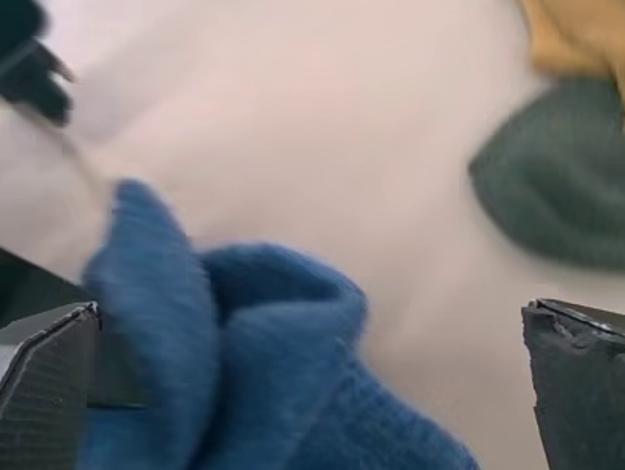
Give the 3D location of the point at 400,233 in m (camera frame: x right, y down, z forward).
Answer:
(0.028, 0.000, 0.203)

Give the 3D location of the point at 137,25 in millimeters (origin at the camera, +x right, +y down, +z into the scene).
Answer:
(-81, -97, 279)

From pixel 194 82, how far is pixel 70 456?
0.197 m

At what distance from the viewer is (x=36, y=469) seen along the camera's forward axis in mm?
69

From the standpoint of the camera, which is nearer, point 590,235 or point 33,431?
point 33,431

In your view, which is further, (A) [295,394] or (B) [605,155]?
(B) [605,155]

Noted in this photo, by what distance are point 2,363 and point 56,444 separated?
0.015 meters

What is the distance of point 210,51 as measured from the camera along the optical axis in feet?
0.868

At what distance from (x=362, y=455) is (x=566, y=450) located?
64 mm

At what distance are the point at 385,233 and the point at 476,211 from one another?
0.031 metres

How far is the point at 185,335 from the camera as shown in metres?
0.134

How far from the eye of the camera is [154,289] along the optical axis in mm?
137

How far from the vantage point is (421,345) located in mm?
178

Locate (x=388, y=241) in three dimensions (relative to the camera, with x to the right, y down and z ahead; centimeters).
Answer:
(2.4, 0.2, 20.2)

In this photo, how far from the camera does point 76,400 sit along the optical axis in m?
0.085

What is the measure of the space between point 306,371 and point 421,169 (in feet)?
0.335

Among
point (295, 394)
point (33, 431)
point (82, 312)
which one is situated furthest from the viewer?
point (295, 394)

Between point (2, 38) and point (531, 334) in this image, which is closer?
point (531, 334)

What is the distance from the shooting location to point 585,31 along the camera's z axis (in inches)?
9.41

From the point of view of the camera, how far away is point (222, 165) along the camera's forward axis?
0.225 metres

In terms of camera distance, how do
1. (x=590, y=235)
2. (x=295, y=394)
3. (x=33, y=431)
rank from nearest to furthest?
(x=33, y=431)
(x=295, y=394)
(x=590, y=235)

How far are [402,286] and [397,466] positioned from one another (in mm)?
62

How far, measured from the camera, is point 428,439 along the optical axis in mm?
143
